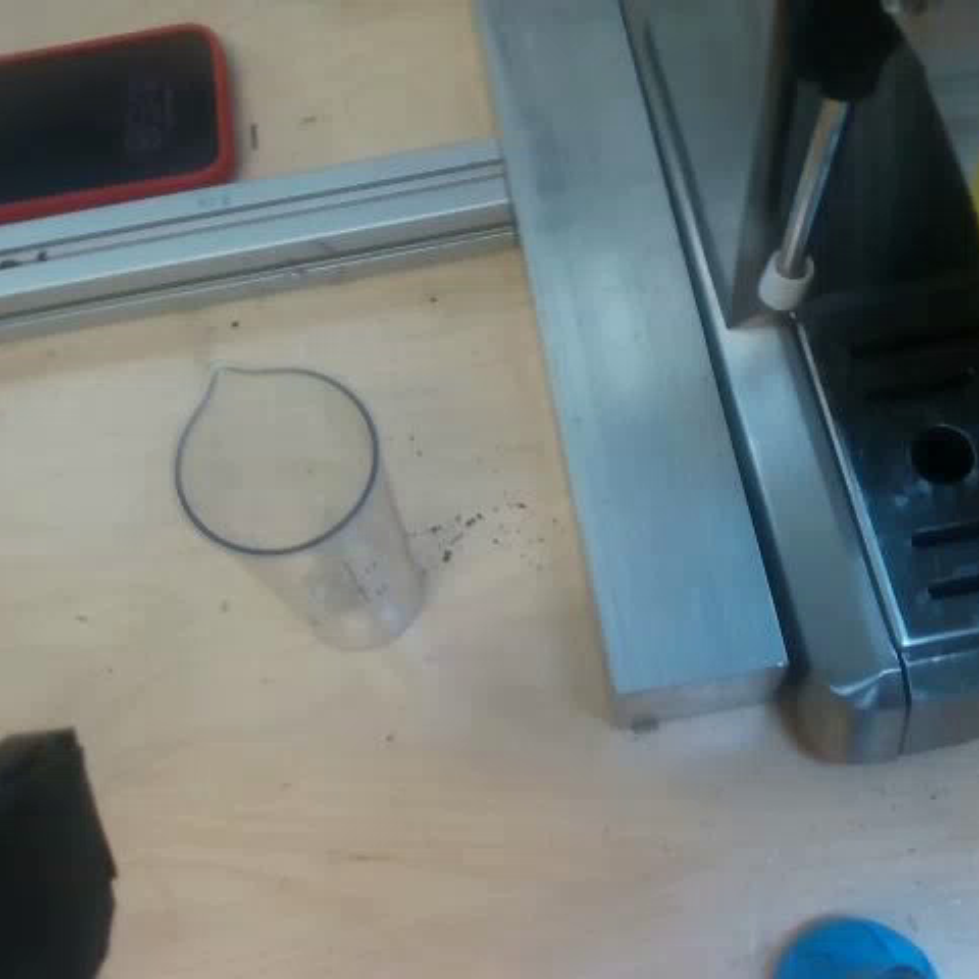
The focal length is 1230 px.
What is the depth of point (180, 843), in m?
0.393
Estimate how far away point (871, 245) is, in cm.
36.3
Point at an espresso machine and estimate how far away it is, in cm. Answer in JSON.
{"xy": [843, 674], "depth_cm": 34.7}
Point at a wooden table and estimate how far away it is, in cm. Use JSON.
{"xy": [129, 694], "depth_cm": 41.1}
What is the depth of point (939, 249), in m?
0.373
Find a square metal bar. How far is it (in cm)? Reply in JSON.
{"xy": [649, 449], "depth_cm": 37.7}
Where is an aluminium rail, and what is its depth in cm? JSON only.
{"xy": [190, 235], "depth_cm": 44.6}
